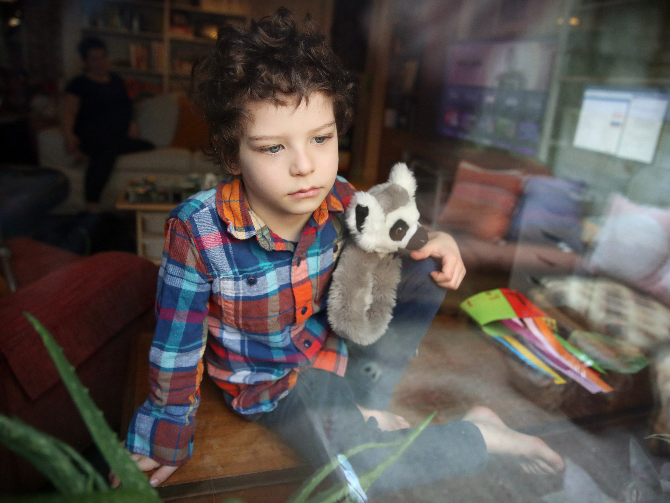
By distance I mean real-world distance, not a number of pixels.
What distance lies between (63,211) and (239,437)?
161cm

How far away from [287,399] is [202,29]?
3.12 metres

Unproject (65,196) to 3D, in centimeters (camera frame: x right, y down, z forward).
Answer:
(-111, -23, 189)

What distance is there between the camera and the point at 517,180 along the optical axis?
1407 mm

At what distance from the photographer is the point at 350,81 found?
545mm

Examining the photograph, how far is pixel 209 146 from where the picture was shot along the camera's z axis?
0.55 meters

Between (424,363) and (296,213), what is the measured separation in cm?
34

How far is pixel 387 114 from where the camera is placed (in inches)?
68.8

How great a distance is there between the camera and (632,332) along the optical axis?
99 cm

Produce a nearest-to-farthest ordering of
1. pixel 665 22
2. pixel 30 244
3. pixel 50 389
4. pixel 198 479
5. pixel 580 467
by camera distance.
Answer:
pixel 198 479, pixel 580 467, pixel 50 389, pixel 30 244, pixel 665 22

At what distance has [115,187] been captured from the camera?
2266mm

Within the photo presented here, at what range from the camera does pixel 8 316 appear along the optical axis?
0.69 meters

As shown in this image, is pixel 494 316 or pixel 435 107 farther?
pixel 435 107

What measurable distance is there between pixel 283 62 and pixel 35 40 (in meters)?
2.19

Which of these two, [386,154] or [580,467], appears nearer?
[580,467]

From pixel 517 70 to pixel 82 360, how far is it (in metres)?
2.23

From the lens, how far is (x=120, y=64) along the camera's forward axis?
3187 mm

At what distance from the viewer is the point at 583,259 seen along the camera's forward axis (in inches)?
49.7

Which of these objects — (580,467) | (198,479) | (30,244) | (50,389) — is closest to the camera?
(198,479)

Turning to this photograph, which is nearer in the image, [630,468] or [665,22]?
[630,468]

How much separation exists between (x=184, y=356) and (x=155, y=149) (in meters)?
2.36

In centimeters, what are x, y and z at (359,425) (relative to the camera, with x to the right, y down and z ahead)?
(3, 20, 53)

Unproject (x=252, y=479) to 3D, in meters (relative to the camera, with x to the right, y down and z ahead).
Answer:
(-0.08, 0.21, 0.43)
